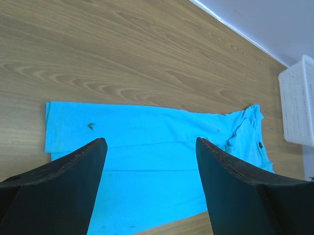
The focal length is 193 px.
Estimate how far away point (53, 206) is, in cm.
7.5
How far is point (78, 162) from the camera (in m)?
0.099
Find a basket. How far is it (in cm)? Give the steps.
Location: (297, 107)
Opposite edges: (296, 63), (296, 143)
Size in pixels = 143 - 63 = 80 px
True size ≈ 29.3 cm
Distance from the camera = focal length × true size / size in pixels = 193 × 29.3 / 80 = 70.7 cm
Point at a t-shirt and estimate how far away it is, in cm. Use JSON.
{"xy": [157, 151], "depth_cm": 39.6}
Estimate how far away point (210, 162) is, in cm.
11.1
